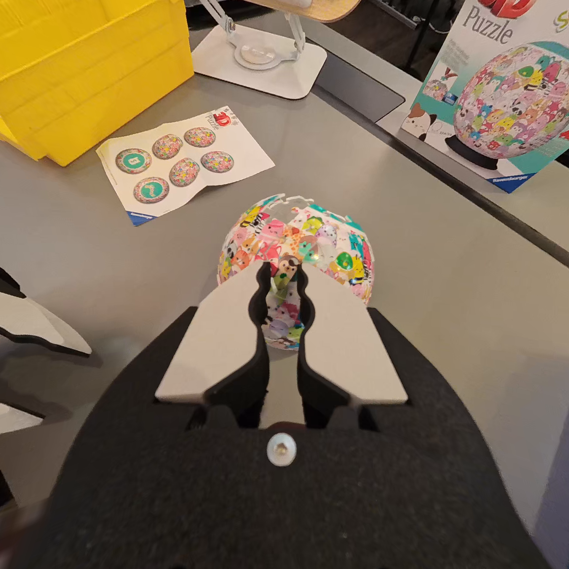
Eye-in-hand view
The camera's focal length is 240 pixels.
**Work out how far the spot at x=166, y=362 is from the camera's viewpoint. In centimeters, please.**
7.1 centimeters, roughly.

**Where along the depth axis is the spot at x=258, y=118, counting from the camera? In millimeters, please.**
Maybe 382 millimeters.

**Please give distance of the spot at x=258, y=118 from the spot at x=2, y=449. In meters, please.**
Estimated: 0.488 meters.

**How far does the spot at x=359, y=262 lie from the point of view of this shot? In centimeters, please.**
About 16.0 centimeters from the camera.

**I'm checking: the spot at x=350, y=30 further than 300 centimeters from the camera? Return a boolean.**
false

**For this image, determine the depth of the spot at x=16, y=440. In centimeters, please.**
I'd estimate 21.0 centimeters.

